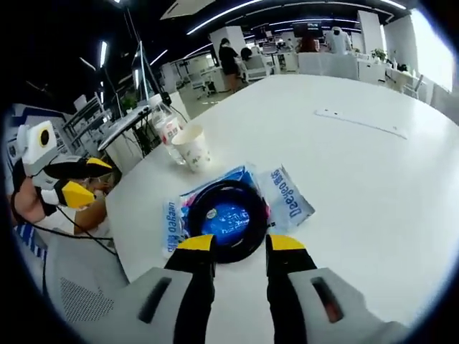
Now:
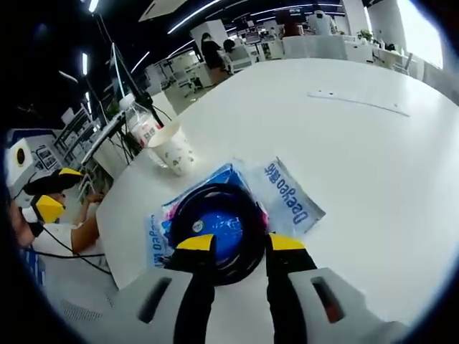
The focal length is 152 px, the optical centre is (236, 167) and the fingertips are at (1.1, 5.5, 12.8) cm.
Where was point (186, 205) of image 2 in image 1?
[202, 196]
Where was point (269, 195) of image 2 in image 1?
[272, 193]
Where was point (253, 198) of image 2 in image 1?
[260, 194]
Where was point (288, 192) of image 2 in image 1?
[288, 192]
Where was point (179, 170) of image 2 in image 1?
[196, 168]
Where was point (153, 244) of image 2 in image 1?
[169, 227]
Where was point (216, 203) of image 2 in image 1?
[229, 196]
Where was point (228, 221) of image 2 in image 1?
[237, 211]
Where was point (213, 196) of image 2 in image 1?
[227, 189]
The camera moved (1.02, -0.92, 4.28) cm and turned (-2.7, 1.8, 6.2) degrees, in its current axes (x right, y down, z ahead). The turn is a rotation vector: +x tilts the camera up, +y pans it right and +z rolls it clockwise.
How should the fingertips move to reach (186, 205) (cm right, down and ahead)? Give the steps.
Same point in image 1: (202, 196)
Lens distortion: too large to triangulate
Depth by eye ~ 16.9 cm
Right of the camera ~ -6.0 cm
Down from the camera ~ 4.5 cm
From the fingertips = (right, down, depth) - fingertips = (-6.0, 4.5, 16.9) - (1.1, 5.5, 12.8) = (-7.1, -1.0, 4.1) cm
Would closing now pinch that exact spot? no
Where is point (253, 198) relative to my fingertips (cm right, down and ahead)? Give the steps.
Same point in image 1: (260, 194)
Lens distortion: small
With the camera's turn undone = (260, 194) rotated by (2.7, -1.8, -6.2) degrees = (257, 184)
Disparity in y = 184 - 198 = -14 px
Pixels from centre = 184 - 167 = 17 px
Depth = (focal length * move down - pixels from centre * move ahead) / disparity = (152 * (-0.92) - 17 * 4.28) / (-14) = (-139.84 - 72.76) / (-14) = -212.6 / (-14) = 15.2 cm
Right of the camera = (x - centre x) * depth / focal length = (253 - 236) * 15.2 / 152 = 1.7 cm
Down from the camera = (y - centre y) * depth / focal length = (198 - 167) * 15.2 / 152 = 3.1 cm
From the fingertips = (right, down, depth) - fingertips = (1.7, 3.1, 15.2) - (1.1, 5.5, 12.8) = (0.6, -2.4, 2.4) cm
Would closing now pinch that exact spot? no
